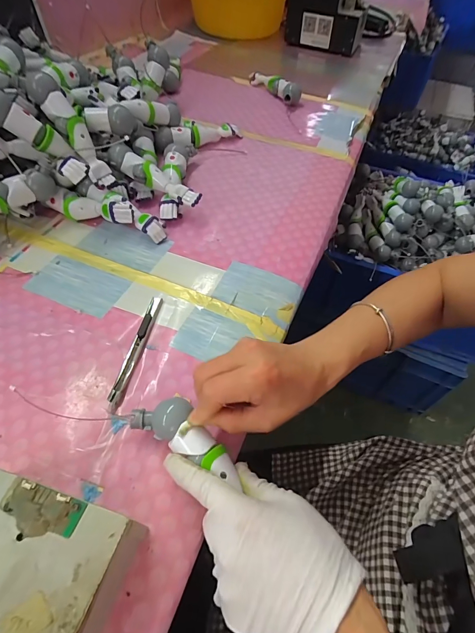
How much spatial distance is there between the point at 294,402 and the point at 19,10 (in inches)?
32.11

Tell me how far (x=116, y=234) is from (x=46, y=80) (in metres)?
0.191

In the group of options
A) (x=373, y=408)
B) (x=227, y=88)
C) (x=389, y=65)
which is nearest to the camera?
(x=227, y=88)

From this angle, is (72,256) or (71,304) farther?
(72,256)

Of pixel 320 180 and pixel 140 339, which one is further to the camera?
pixel 320 180

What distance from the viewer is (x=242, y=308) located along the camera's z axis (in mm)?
390

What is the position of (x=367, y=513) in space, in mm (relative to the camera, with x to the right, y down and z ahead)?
(160, 243, 404)

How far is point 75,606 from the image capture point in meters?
0.189

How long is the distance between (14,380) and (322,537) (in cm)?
30.0

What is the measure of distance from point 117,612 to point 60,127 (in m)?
0.503

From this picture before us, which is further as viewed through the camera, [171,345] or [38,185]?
[38,185]

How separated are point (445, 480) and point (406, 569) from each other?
12.5cm

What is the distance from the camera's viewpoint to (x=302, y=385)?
26.9 centimetres

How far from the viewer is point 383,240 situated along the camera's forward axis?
769 mm

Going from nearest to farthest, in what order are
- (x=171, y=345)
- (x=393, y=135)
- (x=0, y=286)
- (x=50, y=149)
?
(x=171, y=345) → (x=0, y=286) → (x=50, y=149) → (x=393, y=135)

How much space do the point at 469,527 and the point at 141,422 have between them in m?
0.270

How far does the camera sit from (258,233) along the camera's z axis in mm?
465

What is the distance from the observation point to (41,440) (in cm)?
29.7

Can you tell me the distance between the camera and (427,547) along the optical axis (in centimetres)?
27.6

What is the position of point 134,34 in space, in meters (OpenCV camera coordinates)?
(-0.249, -0.691, 0.879)

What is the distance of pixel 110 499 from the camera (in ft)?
0.888

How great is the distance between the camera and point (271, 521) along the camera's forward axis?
0.689 feet

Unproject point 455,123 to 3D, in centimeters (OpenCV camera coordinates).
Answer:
(113.0, -99.2, 174.3)
